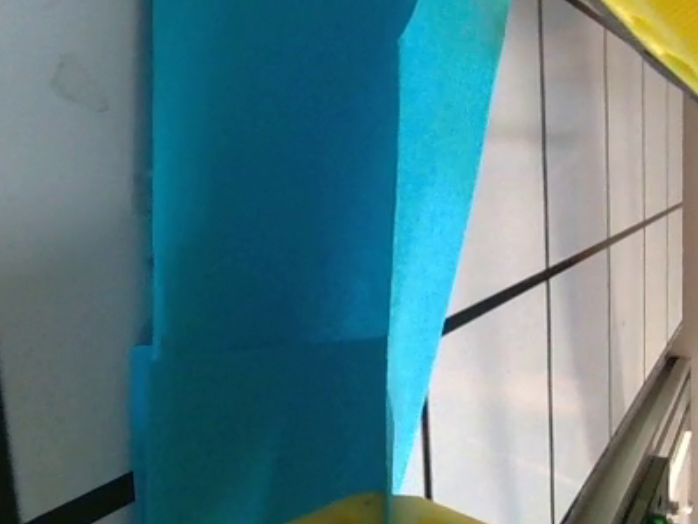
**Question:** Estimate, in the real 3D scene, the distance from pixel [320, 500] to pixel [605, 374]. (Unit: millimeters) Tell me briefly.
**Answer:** About 263 mm, straight-line.

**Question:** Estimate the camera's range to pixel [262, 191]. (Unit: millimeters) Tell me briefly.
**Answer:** It's 96 mm away.

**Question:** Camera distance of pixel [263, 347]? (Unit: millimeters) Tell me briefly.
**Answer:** The depth is 97 mm.

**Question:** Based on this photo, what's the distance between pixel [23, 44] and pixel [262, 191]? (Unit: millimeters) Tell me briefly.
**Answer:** Straight line: 34 mm.

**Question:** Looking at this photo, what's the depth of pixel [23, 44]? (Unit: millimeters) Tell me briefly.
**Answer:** I'd say 77 mm.

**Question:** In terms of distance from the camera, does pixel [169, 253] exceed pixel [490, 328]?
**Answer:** no

